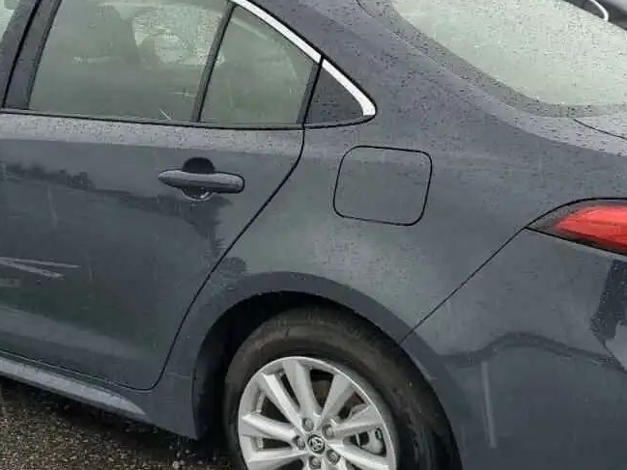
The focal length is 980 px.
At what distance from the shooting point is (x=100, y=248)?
299 centimetres

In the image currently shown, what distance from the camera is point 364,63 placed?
263 cm

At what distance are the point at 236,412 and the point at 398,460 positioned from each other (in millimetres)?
563

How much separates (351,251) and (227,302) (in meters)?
0.45

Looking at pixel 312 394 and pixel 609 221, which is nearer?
pixel 609 221

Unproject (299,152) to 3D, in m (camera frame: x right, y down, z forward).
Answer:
(-0.04, -0.22, 2.63)

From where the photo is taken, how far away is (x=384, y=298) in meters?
2.46

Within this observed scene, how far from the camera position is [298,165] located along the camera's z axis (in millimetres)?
2617

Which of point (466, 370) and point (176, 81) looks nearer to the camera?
point (466, 370)

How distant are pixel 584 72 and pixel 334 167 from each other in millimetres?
827

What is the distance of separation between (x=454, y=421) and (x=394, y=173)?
25.3 inches

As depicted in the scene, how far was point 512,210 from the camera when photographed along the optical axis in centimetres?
234

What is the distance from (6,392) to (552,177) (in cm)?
242

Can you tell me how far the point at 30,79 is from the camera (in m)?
3.23

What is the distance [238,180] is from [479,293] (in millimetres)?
753

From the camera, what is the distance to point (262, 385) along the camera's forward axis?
2794 millimetres

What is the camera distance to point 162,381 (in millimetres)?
2982

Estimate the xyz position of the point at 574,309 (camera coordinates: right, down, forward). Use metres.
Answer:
(0.60, 0.17, 2.27)

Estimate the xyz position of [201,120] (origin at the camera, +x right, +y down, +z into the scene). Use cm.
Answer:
(-33, -33, 284)

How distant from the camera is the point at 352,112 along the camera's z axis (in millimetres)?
2602
